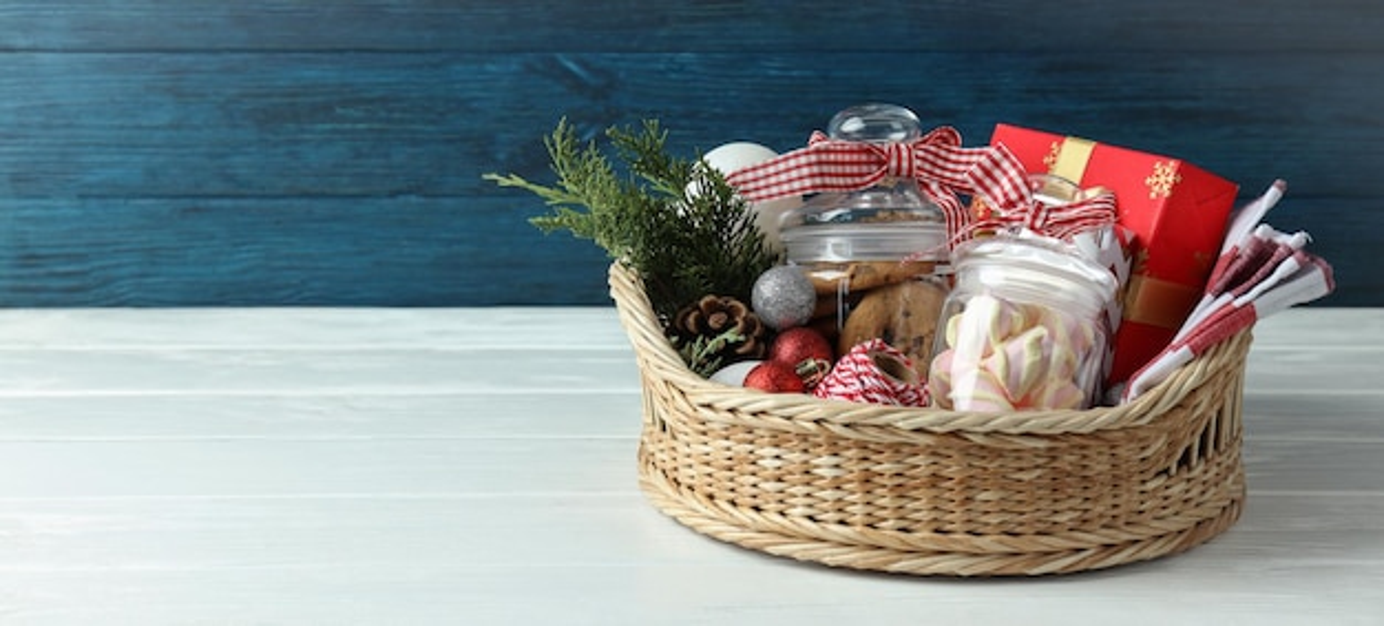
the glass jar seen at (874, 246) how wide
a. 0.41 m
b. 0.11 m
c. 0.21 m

b

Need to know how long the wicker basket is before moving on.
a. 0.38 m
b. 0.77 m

a

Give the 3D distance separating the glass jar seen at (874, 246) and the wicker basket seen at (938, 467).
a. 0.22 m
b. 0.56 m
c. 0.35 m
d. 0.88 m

a

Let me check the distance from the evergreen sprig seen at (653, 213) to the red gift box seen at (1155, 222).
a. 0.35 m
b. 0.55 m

a

